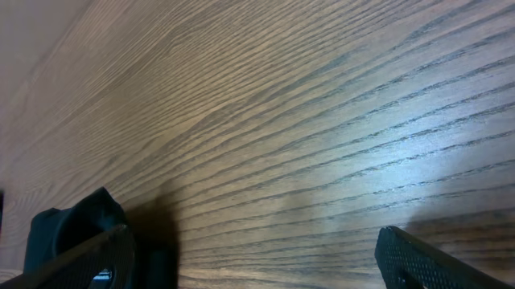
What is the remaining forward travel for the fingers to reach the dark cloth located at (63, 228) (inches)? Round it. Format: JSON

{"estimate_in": 3}

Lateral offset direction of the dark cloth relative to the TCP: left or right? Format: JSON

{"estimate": "left"}

